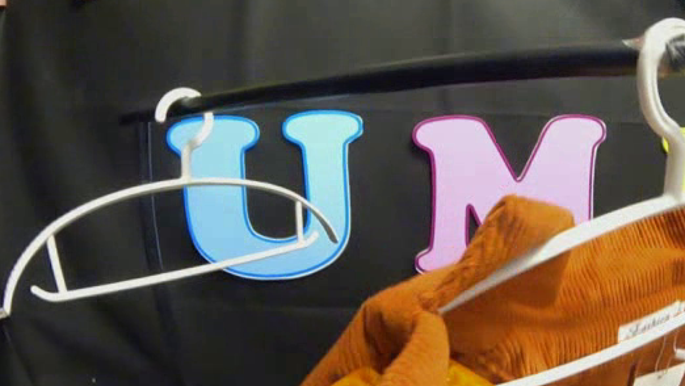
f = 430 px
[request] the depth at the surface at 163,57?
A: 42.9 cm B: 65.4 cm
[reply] B: 65.4 cm
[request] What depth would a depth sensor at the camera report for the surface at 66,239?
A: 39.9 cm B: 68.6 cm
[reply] B: 68.6 cm
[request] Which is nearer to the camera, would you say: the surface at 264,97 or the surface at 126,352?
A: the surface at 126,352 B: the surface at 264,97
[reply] B: the surface at 264,97
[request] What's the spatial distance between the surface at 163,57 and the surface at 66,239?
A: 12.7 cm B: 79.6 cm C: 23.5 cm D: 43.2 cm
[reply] D: 43.2 cm
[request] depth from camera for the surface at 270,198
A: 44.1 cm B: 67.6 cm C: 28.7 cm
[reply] B: 67.6 cm
